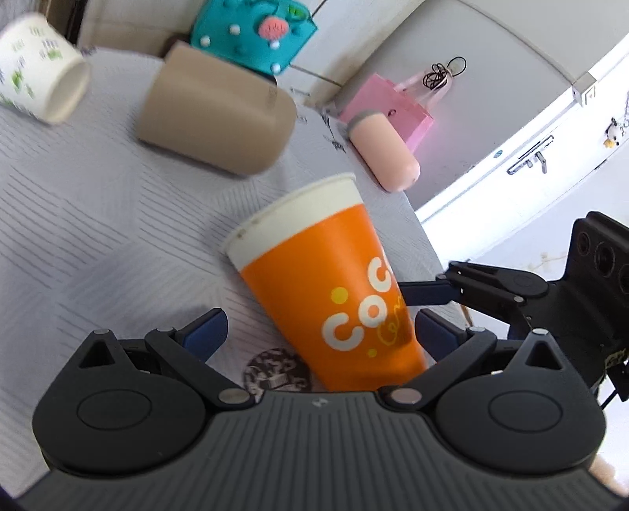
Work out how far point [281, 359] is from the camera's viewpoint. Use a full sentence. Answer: Looking through the camera, point [281, 359] is about 16.7 cm away.
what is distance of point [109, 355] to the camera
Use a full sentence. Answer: The depth of point [109, 355] is 7.0 cm.
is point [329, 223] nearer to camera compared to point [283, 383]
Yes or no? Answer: Yes
